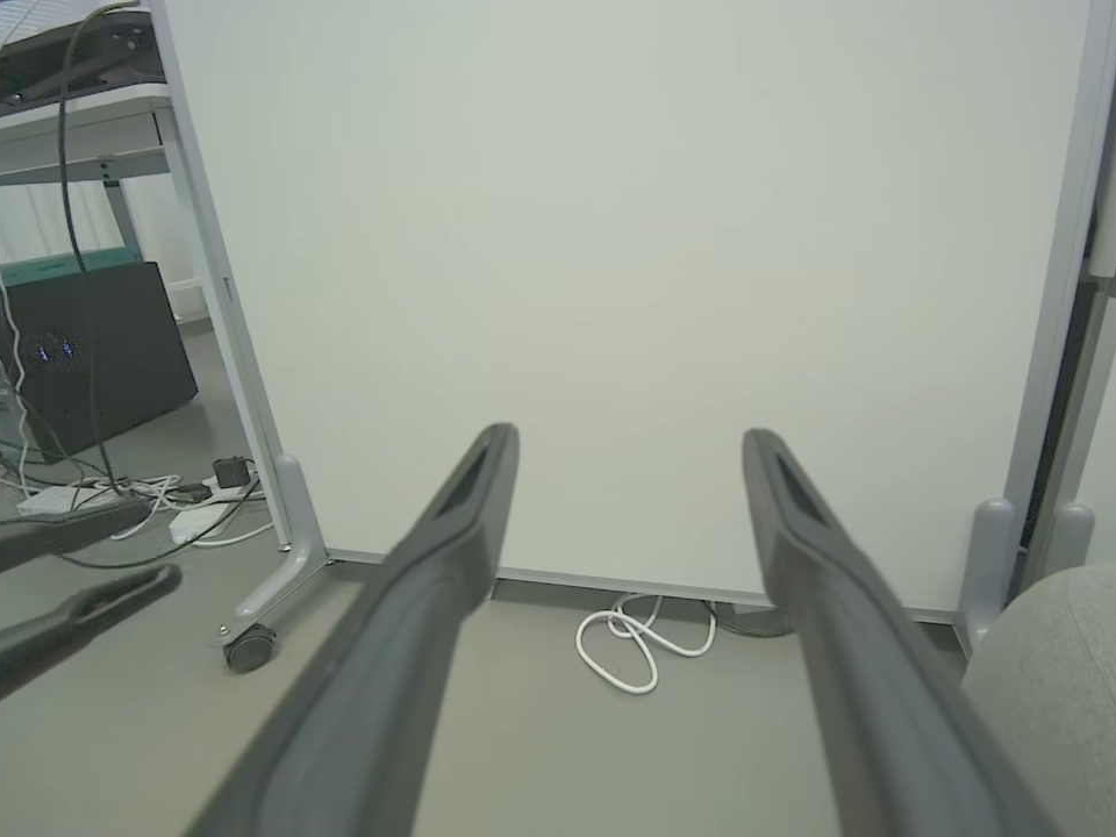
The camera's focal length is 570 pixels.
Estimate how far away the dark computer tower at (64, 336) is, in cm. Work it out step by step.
Physical span ≈ 46.1 cm
Endpoints: (51, 278), (89, 445)
Span in pixels = √((89 - 51)² + (445 - 278)²) = 171 px
Distance from the camera = focal length × physical span / span in pixels = 570 × 46.1 / 171 = 153.7 cm
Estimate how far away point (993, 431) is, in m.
0.609
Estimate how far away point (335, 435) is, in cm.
81.5
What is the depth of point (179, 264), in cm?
255.9
